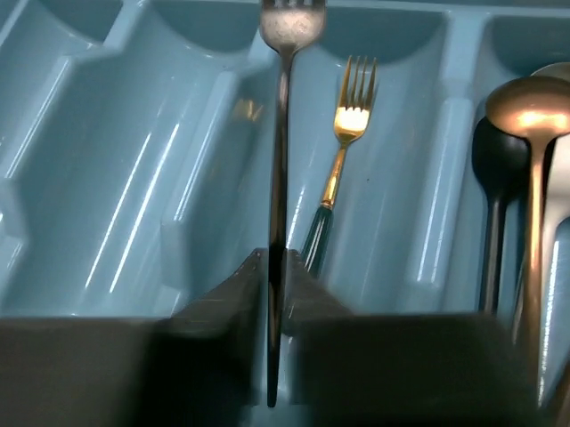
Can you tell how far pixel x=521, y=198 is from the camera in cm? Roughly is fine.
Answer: 19
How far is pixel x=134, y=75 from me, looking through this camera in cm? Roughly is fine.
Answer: 26
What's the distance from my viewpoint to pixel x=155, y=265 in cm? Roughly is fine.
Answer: 23
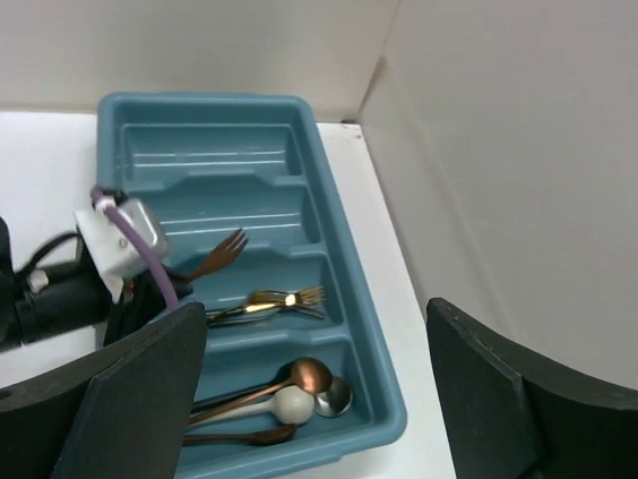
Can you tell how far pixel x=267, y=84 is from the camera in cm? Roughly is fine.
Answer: 74
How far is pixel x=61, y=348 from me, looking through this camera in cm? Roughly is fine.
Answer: 51
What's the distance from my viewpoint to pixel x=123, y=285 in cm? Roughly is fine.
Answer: 31
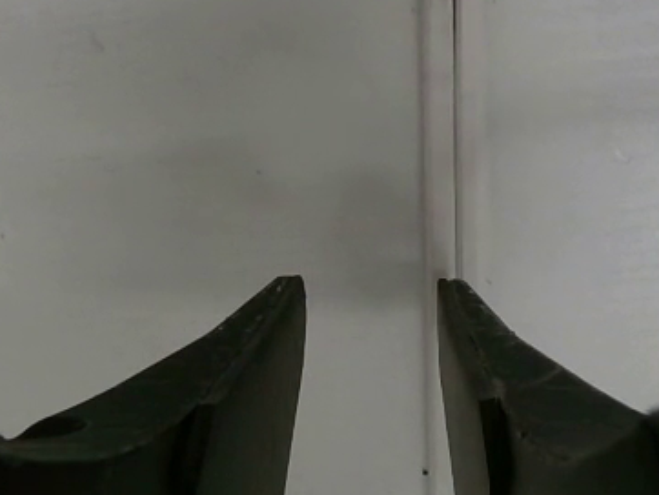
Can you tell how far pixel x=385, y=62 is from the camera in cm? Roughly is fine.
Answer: 14
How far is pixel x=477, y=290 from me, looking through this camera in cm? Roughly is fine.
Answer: 16
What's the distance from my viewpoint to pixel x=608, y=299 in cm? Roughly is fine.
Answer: 15
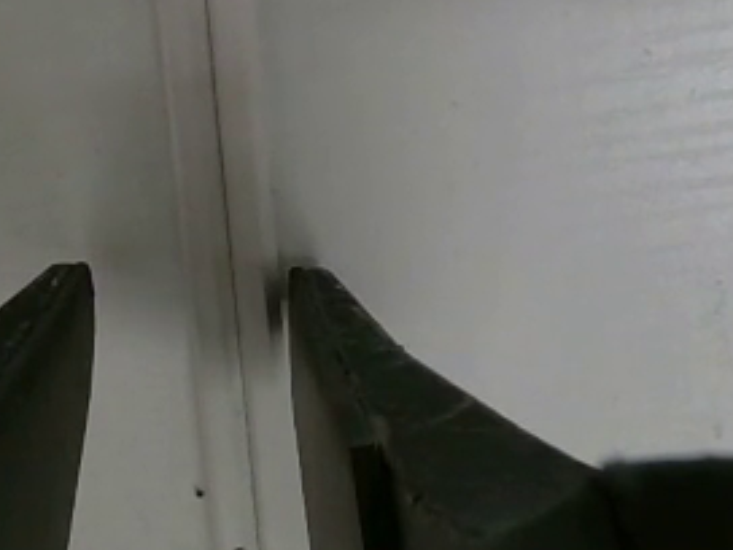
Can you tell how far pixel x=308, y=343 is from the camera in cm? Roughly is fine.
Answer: 12
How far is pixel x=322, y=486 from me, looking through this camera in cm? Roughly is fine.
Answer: 11
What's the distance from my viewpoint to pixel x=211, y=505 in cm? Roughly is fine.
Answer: 18
